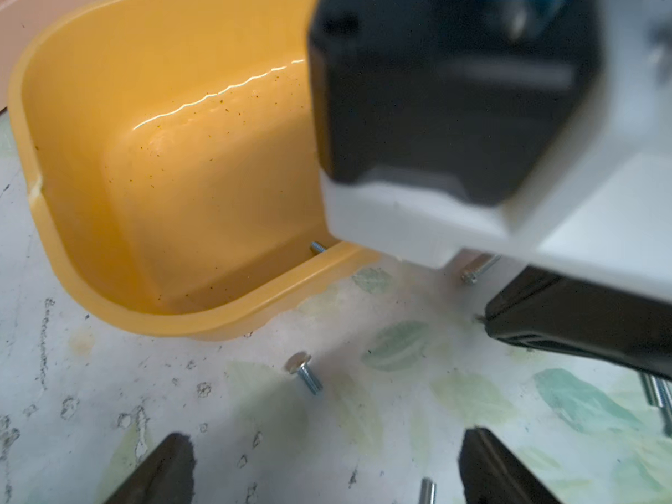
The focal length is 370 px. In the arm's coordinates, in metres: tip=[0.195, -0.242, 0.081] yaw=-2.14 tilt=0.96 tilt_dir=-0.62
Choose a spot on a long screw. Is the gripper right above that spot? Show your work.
Long screw: pixel (425, 502)
Spot straight below the gripper: (315, 432)
Offset right in the image ≈ 0.045 m
Offset up in the image ≈ -0.024 m
Image right, in the arm's axes = (cos(yaw), sin(yaw)) = (cos(-2.14), sin(-2.14)) = (-0.539, -0.842)
Image up, in the arm's axes = (-sin(yaw), cos(yaw)) = (0.842, -0.539)
Move = offset right × image right + offset up × image up = 0.045 × (-0.539, -0.842) + (-0.024) × (0.842, -0.539) = (-0.044, -0.025) m
New position = tip + move = (0.195, -0.242) + (-0.044, -0.025) = (0.151, -0.267) m
Distance to move = √((-0.044)² + (-0.025)²) = 0.051 m
Lined up (within 0.02 m)? 0.051 ≥ 0.02, so no
